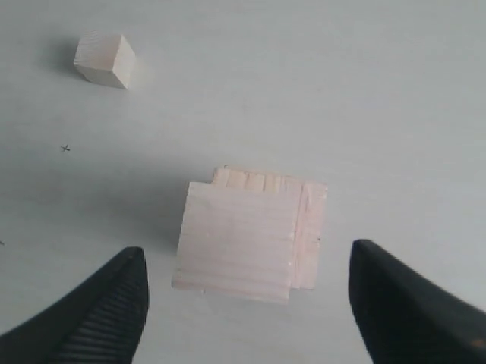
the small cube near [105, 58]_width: 55 millimetres
